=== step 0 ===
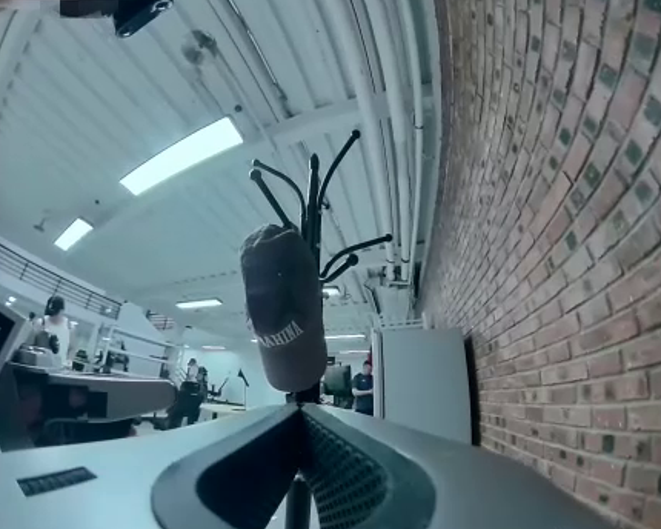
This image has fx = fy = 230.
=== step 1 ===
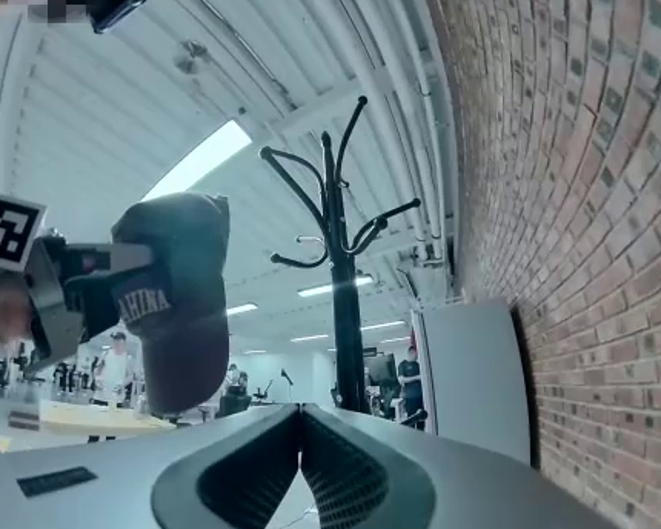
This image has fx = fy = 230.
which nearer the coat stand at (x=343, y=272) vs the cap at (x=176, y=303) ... the cap
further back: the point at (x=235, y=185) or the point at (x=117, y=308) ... the point at (x=235, y=185)
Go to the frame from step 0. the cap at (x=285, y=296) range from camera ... 0.3 meters
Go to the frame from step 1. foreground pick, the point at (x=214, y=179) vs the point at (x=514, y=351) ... the point at (x=514, y=351)
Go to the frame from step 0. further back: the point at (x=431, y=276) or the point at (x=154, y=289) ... the point at (x=154, y=289)
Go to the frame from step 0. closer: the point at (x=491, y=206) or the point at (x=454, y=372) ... the point at (x=491, y=206)
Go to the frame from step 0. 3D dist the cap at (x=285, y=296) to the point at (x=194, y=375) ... 4.0 meters
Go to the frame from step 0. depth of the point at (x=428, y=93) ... 1.2 meters
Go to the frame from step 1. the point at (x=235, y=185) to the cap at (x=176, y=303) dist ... 2.3 meters
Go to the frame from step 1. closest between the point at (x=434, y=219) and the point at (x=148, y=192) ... the point at (x=148, y=192)
